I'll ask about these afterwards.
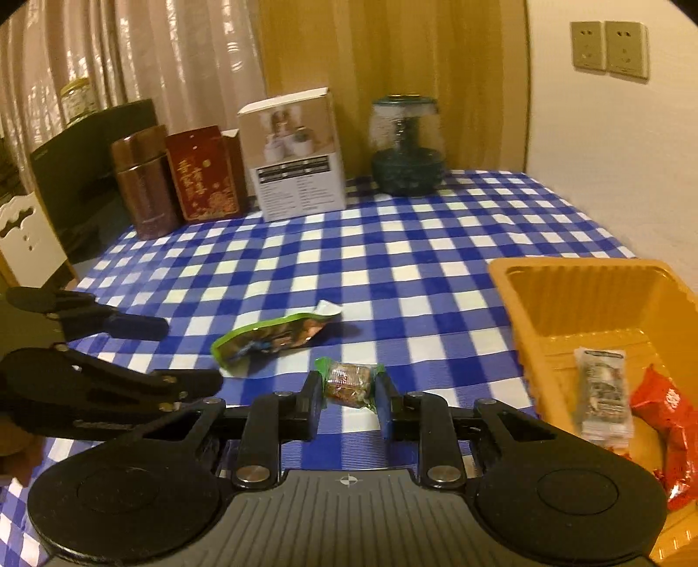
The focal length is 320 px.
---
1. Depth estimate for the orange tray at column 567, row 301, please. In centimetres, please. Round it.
23 centimeters from the camera.
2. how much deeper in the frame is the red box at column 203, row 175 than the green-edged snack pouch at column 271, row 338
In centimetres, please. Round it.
Roughly 21 centimeters farther from the camera.
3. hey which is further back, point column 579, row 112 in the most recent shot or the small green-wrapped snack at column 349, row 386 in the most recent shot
Point column 579, row 112 in the most recent shot is the more distant one.
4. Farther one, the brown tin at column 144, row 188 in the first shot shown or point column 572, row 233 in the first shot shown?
The brown tin at column 144, row 188 in the first shot shown is further away.
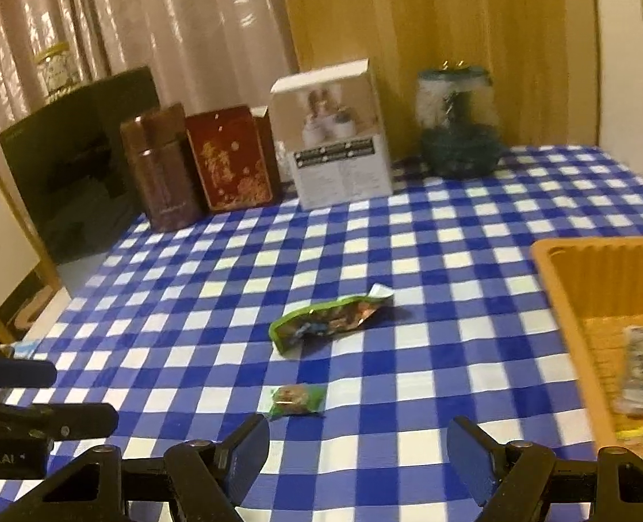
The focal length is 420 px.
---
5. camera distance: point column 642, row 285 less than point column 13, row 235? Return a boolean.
True
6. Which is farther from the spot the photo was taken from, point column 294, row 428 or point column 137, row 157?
That would be point column 137, row 157.
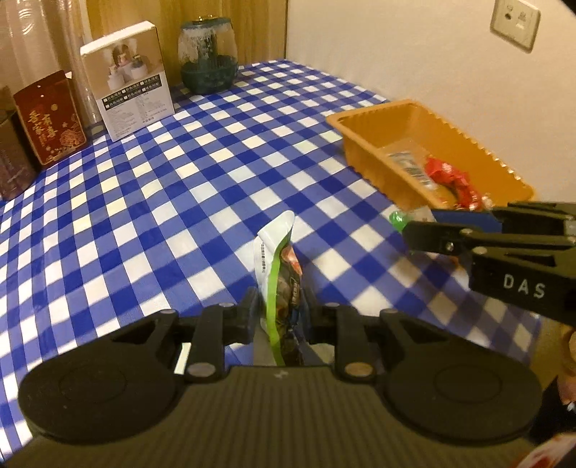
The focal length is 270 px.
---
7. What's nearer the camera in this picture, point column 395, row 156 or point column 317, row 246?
Point column 317, row 246 is the nearer one.
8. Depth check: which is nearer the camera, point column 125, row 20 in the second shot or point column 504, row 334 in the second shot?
That would be point column 504, row 334 in the second shot.
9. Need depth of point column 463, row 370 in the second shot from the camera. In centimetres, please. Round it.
It's roughly 30 centimeters from the lens.
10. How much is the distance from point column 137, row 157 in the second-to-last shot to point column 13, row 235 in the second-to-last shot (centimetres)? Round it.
Close to 104 centimeters.
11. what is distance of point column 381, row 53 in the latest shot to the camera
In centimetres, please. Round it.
46 centimeters, roughly.
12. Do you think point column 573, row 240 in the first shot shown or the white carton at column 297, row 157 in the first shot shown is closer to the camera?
point column 573, row 240 in the first shot shown
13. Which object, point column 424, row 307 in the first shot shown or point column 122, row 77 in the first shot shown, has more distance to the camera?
Point column 122, row 77 in the first shot shown is the more distant one.
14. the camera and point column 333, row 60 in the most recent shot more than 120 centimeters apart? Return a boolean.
False
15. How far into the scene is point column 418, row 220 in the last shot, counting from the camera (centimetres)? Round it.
Point column 418, row 220 in the last shot sits about 16 centimeters away.
